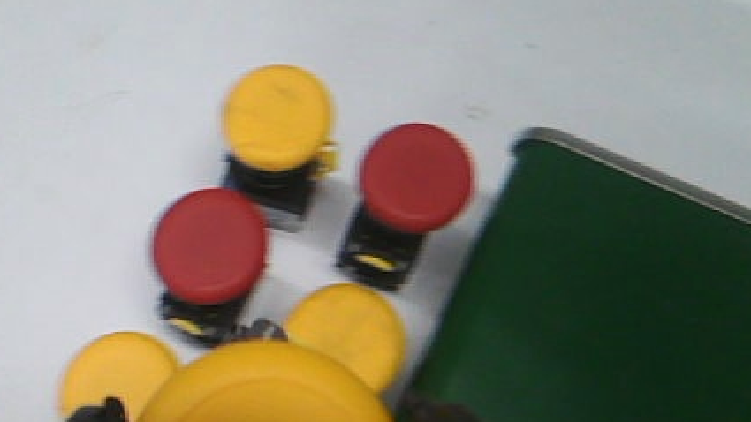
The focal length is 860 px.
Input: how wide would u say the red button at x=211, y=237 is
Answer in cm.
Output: I'd put it at 3.6 cm.
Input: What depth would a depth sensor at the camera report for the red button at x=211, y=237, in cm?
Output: The depth is 27.5 cm.
